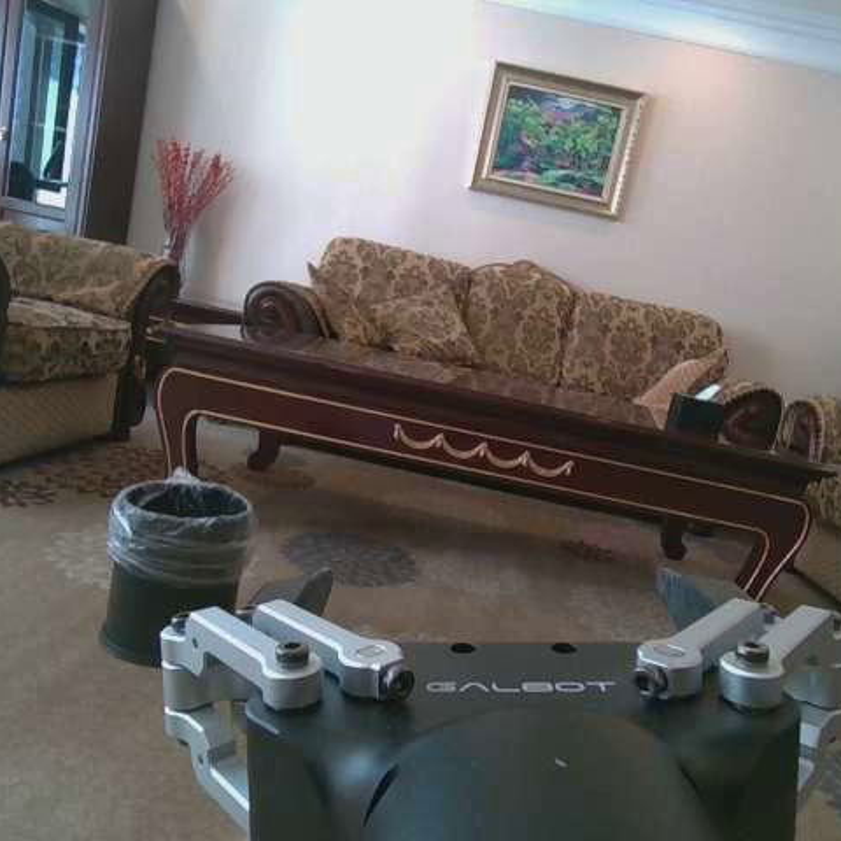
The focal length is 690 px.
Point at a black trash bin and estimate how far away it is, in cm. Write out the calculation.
Location: (181, 533)
Edge pixels: (112, 566), (238, 575)
Span in pixels = sqrt((238 - 112)**2 + (575 - 566)**2) = 126 px
Physical span ~ 20.1 cm
Distance = focal length * physical span / span in pixels = 690 * 20.1 / 126 = 110.1 cm
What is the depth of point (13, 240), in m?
2.32
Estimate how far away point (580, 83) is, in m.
3.53
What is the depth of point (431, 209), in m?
3.68
